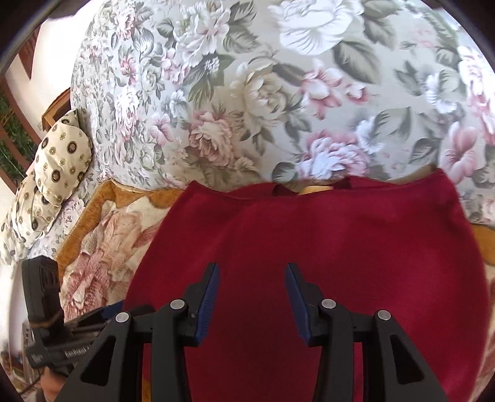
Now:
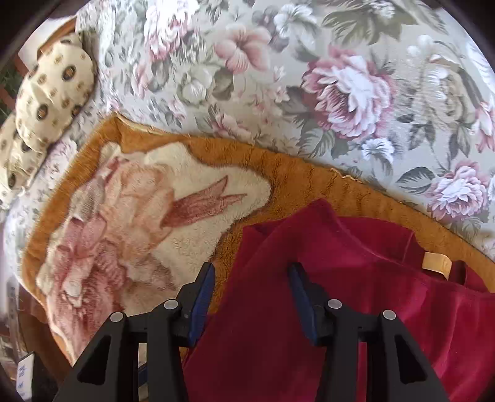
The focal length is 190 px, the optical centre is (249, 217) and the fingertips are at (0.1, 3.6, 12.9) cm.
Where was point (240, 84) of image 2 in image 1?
[166, 153]
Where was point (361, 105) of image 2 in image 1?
[219, 143]
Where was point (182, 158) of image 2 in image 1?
[146, 206]
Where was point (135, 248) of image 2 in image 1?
[117, 262]
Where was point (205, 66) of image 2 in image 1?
[148, 144]
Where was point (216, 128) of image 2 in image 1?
[166, 183]
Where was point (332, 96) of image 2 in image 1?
[204, 144]
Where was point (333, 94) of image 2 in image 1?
[204, 143]
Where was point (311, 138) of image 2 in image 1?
[209, 176]
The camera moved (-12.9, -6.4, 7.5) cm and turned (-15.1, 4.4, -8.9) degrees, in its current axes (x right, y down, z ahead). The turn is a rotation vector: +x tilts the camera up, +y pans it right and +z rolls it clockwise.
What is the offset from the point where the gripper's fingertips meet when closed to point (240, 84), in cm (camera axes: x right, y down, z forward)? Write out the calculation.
Match in image 1: (166, 153)
Lens distortion: too large to triangulate
Depth: about 16.4 cm
Right of the camera: about -1.0 cm
Down from the camera: about -14.0 cm
Offset = (right, down, depth) - fingertips = (-1.0, -14.0, 16.4) - (0.1, 3.6, 12.9) = (-1.1, -17.6, 3.5) cm
Between the fingers? no
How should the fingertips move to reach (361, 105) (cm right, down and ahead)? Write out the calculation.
Match in image 1: (219, 143)
Lens distortion: too large to triangulate
Depth: about 11.9 cm
Right of the camera: about 9.5 cm
Down from the camera: about -9.4 cm
Offset = (right, down, depth) - fingertips = (9.5, -9.4, 11.9) - (0.1, 3.6, 12.9) = (9.4, -13.0, -1.0) cm
Between the fingers? no
